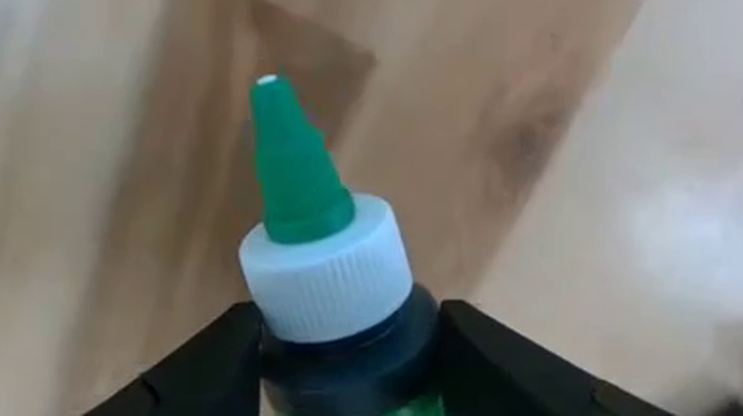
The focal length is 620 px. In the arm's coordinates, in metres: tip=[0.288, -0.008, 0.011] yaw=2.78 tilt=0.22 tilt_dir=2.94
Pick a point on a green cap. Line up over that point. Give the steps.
Green cap: at (308, 201)
Spot straight below the gripper: (355, 332)
Gap right in the image ~ -0.009 m
Gap up in the image ~ 0.027 m
Image right, in the arm's axes = (cos(yaw), sin(yaw)) = (cos(2.78), sin(2.78)) = (-0.935, 0.354)
Image up, in the arm's axes = (-sin(yaw), cos(yaw)) = (-0.354, -0.935)
Move = gap right * image right + gap up * image up = -0.009 * (-0.935, 0.354) + 0.027 * (-0.354, -0.935) = (-0.001, -0.028) m
Target = tip + move = (0.288, -0.008) + (-0.001, -0.028) = (0.287, -0.036) m
Distance to move = sqrt((-0.001)**2 + (-0.028)**2) = 0.028 m
Already lined up (within 0.02 m)? 0.028 >= 0.02, so no
